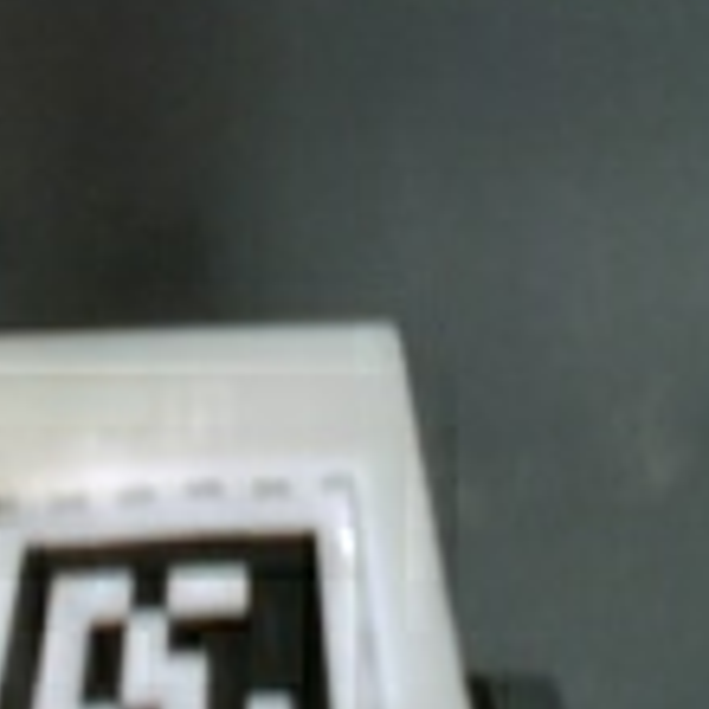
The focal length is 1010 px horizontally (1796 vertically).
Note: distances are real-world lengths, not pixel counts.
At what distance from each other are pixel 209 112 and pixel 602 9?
0.053 meters

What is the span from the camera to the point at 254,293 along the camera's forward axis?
0.145 metres

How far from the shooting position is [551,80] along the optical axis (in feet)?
0.452

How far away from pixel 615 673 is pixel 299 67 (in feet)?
0.248

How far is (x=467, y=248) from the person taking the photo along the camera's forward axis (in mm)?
144

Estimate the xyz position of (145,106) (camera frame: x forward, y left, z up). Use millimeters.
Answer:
(135, 28, 19)

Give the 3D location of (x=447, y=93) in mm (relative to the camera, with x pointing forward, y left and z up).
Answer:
(137, -13, 20)

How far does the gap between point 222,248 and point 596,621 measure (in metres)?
0.067

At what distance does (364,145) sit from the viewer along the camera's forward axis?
0.456ft

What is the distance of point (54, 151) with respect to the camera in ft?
0.448

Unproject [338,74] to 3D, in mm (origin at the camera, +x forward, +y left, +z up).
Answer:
(136, 2, 21)

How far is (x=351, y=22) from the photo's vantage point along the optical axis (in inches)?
5.26

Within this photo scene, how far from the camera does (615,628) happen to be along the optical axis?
164 millimetres

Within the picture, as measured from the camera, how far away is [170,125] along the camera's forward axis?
5.38 inches

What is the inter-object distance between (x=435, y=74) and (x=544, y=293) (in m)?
0.025

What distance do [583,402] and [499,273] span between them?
0.018m

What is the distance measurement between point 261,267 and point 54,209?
0.029 meters

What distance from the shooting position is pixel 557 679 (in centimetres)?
16.6
